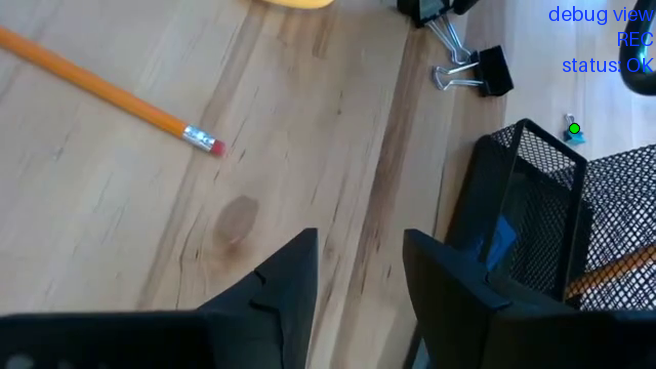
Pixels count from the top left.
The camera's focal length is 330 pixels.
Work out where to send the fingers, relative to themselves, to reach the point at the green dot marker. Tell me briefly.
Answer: 17.7 cm to the right, 0.7 cm up and 16.3 cm forward from the fingertips.
